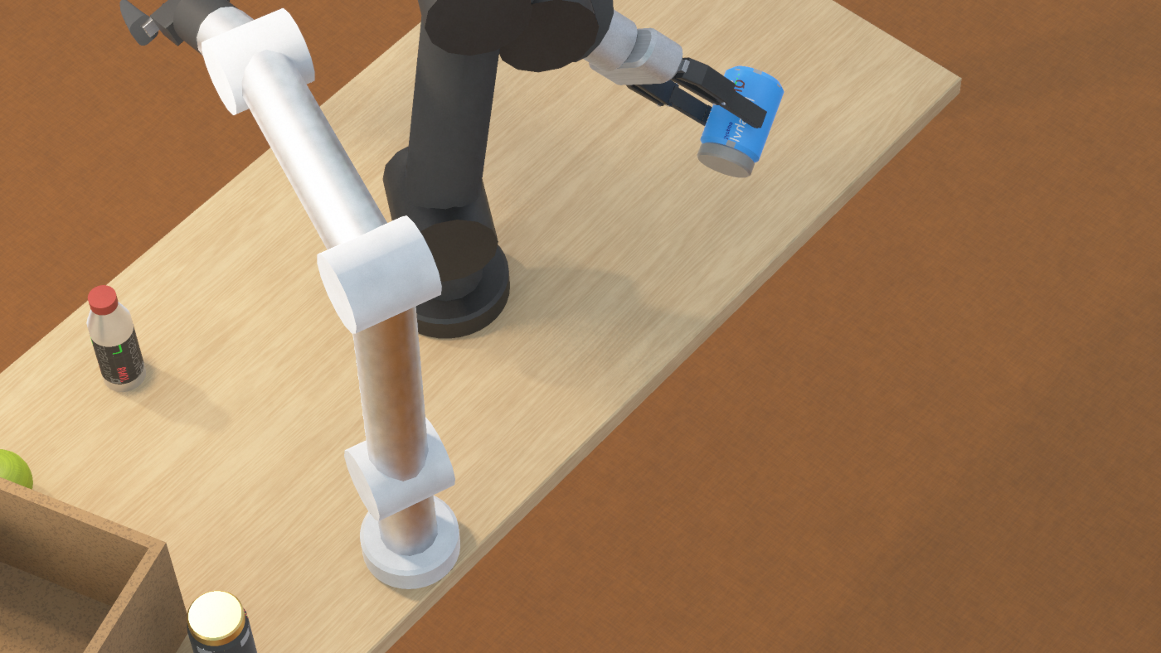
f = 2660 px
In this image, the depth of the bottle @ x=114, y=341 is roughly 9.3 ft.
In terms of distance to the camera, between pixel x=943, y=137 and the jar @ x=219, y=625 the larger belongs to pixel x=943, y=137.
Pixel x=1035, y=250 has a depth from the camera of 13.5 ft.
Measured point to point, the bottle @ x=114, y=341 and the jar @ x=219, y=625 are 1.3 ft apart.
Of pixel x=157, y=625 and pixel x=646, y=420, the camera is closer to pixel x=157, y=625.
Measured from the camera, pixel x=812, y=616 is 12.3 ft away.
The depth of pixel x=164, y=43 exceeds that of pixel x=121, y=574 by 5.7 ft.
